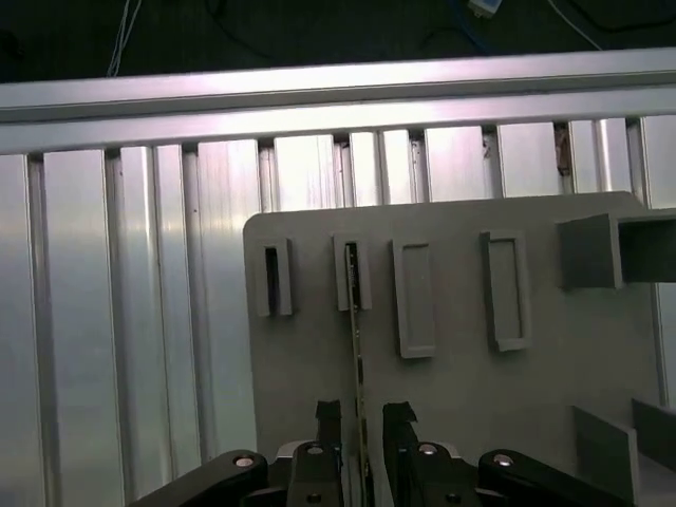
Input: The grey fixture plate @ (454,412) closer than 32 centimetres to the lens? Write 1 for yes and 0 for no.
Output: 1
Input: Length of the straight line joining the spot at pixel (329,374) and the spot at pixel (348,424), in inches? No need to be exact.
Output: 1 inch
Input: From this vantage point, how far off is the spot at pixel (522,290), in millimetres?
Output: 202 millimetres
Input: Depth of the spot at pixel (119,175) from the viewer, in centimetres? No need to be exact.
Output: 22 centimetres
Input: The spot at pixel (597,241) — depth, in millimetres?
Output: 184 millimetres
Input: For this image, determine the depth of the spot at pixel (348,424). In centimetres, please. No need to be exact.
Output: 20 centimetres
